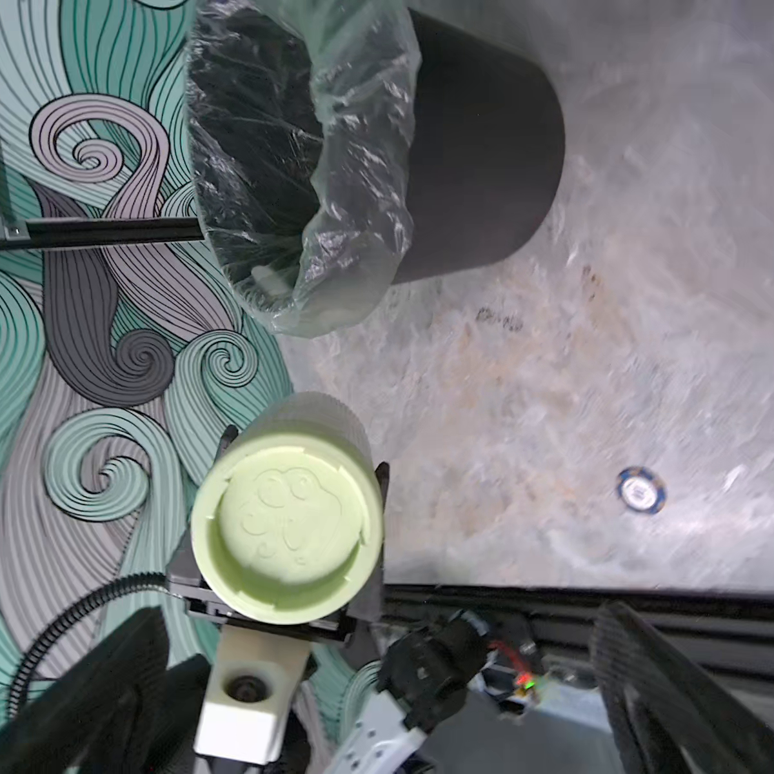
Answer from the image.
Q1. How far is the fingertip position from the lid at (287,529) (mm)? Number only.
A1. 100

